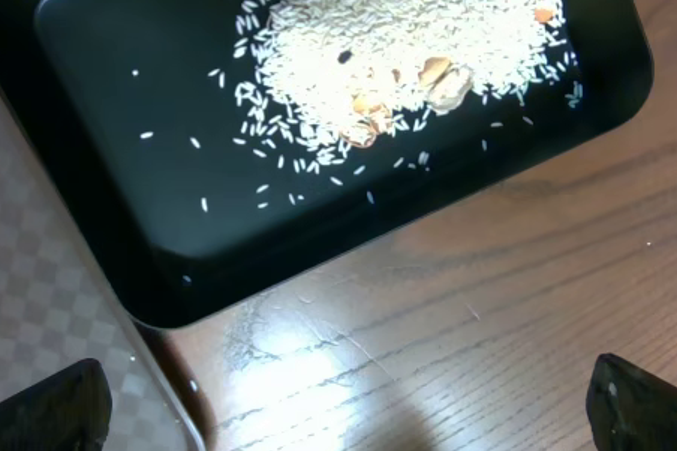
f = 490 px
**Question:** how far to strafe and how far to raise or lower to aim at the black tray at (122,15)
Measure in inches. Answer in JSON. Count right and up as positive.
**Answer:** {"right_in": -4.4, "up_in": 2.6}

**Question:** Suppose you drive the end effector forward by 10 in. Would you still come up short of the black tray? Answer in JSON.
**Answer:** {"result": false}

